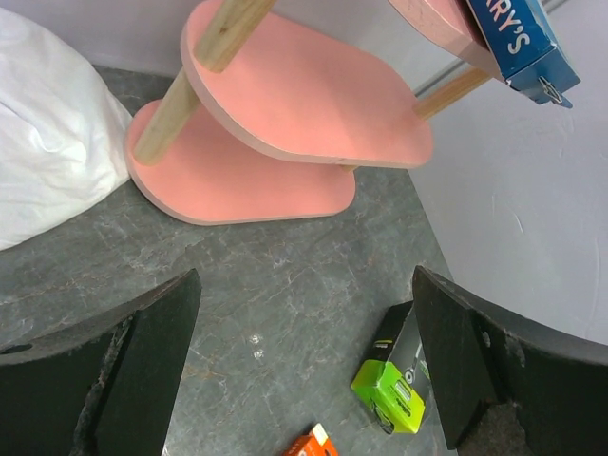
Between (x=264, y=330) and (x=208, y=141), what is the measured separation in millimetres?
262

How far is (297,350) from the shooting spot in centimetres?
50.4

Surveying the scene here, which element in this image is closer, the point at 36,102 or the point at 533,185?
the point at 36,102

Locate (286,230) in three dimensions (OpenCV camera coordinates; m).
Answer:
(-0.035, 0.001, 0.572)

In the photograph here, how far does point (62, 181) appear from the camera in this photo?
1.208 feet

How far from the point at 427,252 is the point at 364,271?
0.752 feet

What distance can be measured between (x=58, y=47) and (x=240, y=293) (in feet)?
1.139

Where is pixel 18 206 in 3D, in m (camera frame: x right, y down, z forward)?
(-0.267, -0.021, 0.338)

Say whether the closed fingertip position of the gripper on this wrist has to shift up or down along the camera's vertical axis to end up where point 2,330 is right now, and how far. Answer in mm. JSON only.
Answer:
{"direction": "down", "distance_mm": 68}

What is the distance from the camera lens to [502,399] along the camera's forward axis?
79 millimetres

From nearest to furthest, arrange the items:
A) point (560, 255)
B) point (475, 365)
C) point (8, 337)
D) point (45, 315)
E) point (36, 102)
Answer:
1. point (475, 365)
2. point (8, 337)
3. point (45, 315)
4. point (36, 102)
5. point (560, 255)

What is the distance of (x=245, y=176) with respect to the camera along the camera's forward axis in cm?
52.0

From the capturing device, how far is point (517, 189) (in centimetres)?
76.7

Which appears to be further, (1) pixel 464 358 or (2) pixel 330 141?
(2) pixel 330 141

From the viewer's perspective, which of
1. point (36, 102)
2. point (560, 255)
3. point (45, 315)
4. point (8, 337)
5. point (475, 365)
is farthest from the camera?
point (560, 255)

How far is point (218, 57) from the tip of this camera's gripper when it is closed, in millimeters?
232

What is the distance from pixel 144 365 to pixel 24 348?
0.031 m

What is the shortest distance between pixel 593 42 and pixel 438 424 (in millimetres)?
726

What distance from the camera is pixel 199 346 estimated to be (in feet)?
1.382

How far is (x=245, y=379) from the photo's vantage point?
0.441 m

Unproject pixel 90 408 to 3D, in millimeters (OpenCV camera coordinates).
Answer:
(-45, 37, 76)

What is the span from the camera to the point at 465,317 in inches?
3.81

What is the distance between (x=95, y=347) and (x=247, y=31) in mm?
274

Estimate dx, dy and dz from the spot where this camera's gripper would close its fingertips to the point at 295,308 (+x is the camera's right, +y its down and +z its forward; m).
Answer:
(-0.017, 0.093, 0.379)

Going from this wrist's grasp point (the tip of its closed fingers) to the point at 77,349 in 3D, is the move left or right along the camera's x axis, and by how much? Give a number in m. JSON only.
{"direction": "left", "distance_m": 0.044}

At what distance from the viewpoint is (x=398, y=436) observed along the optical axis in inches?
22.20
